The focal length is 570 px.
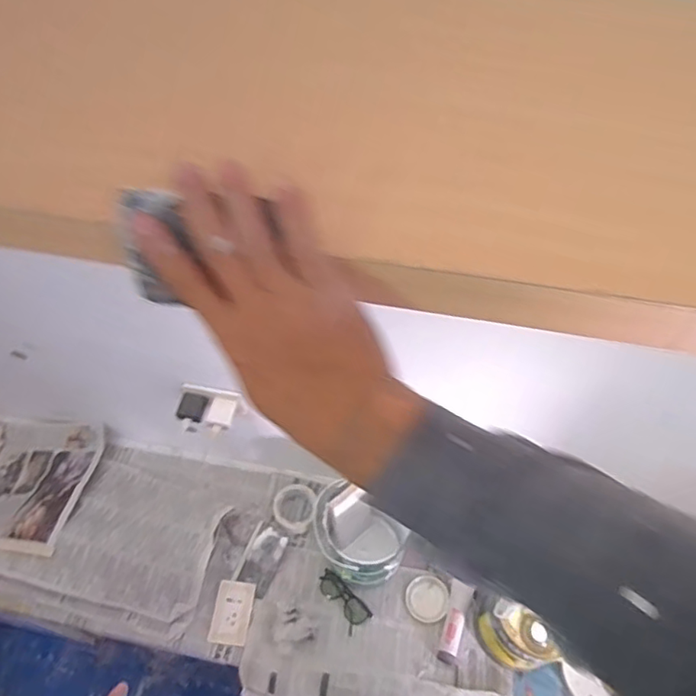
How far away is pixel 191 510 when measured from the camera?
51.61 inches

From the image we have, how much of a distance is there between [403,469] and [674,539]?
0.130m

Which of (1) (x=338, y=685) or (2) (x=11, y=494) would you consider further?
(2) (x=11, y=494)

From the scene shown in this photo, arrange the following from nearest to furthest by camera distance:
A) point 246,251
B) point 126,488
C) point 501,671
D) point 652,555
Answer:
point 652,555 → point 246,251 → point 501,671 → point 126,488

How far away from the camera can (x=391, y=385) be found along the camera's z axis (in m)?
0.308

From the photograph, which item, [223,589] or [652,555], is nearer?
[652,555]

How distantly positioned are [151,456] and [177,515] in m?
0.215

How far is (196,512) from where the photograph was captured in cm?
131.2

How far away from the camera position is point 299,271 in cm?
30.7

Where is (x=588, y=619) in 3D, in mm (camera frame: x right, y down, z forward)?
(119, 134, 281)

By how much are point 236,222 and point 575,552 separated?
0.801 feet

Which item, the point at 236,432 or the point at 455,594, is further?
the point at 236,432

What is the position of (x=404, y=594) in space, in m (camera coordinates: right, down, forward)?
(0.124, 0.540, 1.244)

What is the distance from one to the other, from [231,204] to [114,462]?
127.2cm

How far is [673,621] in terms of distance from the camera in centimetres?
25.8

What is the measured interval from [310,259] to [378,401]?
0.085 meters

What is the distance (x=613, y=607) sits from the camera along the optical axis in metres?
0.276

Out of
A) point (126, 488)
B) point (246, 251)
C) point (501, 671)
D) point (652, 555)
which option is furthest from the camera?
point (126, 488)

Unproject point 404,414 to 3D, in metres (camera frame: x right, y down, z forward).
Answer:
(0.031, 0.036, 0.306)

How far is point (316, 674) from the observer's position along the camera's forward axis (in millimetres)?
1172

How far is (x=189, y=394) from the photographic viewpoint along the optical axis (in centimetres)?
114.8

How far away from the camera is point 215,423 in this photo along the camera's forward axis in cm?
112.3

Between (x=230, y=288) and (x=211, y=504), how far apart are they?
110.8 cm
